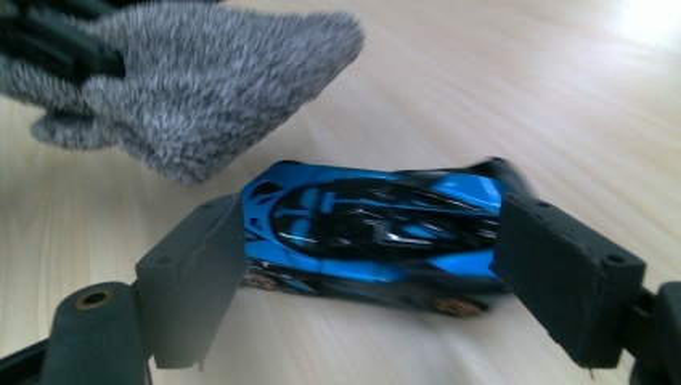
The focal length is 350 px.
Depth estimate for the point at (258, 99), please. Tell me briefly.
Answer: It's 5.4 inches away.
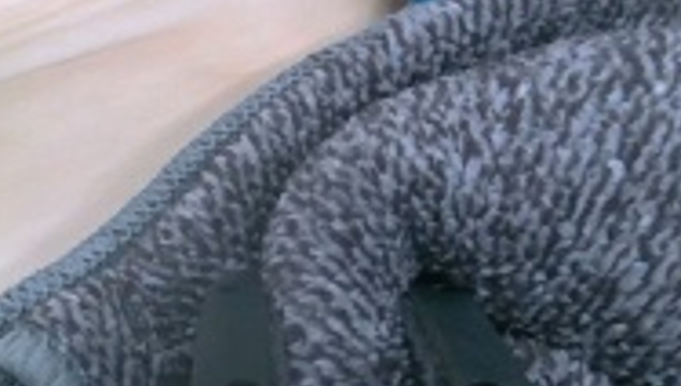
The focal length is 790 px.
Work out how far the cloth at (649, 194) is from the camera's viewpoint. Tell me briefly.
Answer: Looks like 3.7 inches.
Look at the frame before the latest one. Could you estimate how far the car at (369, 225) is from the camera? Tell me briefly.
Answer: I'd estimate 6.0 inches.
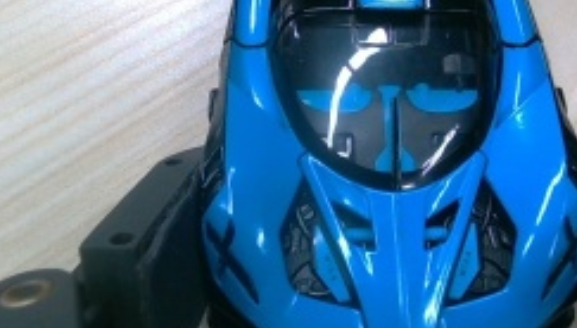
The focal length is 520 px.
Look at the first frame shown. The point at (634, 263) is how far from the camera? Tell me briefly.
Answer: It's 2.5 inches away.
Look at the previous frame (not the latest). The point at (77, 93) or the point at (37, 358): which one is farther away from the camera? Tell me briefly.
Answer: The point at (77, 93) is more distant.
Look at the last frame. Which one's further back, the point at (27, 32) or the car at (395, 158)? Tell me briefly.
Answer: The point at (27, 32) sits farther back.
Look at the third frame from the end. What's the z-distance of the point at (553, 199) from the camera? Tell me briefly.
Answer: That's 7.2 inches.
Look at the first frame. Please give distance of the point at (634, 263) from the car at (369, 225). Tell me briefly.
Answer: Roughly 3.8 inches.
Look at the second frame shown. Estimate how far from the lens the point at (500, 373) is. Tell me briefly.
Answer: Estimated at 3.0 inches.
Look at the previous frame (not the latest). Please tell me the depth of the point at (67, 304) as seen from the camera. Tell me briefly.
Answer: 3.7 inches from the camera.
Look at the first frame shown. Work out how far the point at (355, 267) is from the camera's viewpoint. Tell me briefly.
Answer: It's 5.9 inches away.
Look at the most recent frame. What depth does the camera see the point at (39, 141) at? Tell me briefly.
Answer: I'd say 4.9 inches.
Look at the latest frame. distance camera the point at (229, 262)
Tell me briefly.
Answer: Close to 3.0 inches.
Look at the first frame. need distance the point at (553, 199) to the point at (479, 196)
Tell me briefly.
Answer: approx 2.3 inches
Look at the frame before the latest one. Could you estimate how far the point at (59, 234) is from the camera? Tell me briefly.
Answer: Depth: 5.1 inches.
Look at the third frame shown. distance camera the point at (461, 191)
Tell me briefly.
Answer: Close to 3.0 inches.
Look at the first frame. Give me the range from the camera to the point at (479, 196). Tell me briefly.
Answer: Around 6.1 inches.
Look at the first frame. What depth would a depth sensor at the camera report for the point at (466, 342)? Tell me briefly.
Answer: It's roughly 5.8 inches from the lens.
